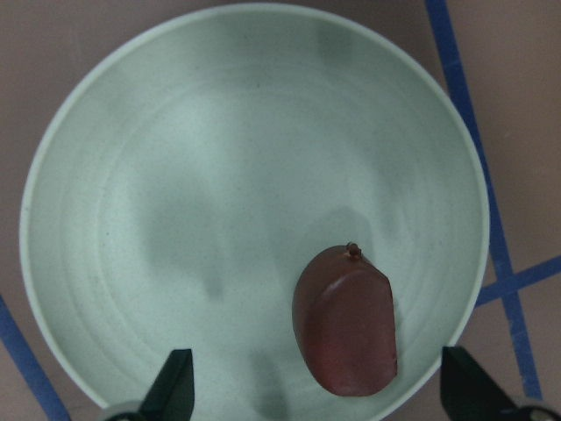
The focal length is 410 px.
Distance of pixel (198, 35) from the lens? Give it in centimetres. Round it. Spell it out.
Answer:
sixteen centimetres
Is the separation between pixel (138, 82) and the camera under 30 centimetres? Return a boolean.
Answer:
true
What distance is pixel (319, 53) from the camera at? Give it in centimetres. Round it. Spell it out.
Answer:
seventeen centimetres
